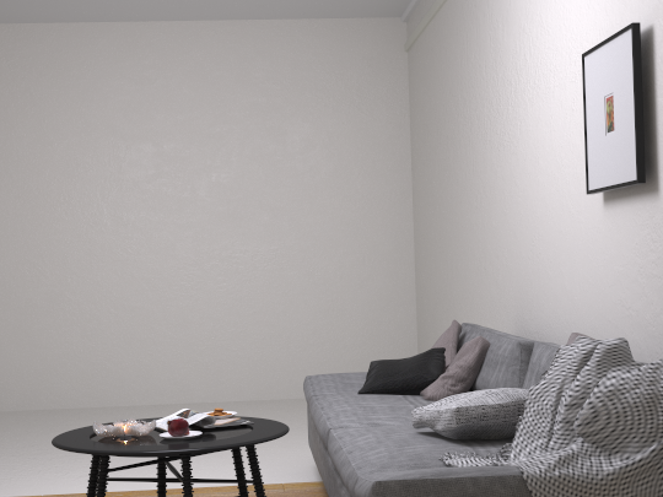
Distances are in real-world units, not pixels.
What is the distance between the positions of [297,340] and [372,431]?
503 cm

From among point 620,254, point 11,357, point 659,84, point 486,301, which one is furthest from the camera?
point 11,357

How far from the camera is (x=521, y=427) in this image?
3.49 m

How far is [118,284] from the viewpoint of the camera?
9.06 m

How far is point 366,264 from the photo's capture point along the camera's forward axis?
30.3ft

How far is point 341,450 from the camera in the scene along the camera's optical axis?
155 inches

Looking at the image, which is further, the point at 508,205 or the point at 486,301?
the point at 486,301

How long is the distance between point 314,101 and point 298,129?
277 millimetres

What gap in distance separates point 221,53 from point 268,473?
14.6 feet

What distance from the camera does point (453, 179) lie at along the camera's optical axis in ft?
24.7

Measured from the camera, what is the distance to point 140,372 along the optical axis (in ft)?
29.8

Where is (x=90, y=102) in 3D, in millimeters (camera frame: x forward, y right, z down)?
(9083, -2015, -1218)

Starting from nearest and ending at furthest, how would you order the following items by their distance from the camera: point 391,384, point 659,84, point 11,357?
point 659,84 → point 391,384 → point 11,357

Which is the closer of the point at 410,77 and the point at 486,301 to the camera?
the point at 486,301

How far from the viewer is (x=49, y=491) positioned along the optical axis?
552cm

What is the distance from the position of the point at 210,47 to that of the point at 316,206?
161 centimetres

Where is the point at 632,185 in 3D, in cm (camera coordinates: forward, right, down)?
(402, 111, -23)

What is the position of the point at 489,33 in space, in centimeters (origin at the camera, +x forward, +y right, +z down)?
(635, 92, -125)

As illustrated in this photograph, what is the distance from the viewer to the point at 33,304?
9.01m

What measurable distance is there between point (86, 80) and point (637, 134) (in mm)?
6143

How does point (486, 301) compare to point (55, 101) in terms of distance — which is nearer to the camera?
point (486, 301)

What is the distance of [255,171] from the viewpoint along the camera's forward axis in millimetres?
9189

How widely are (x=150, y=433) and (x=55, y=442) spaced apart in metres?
0.39
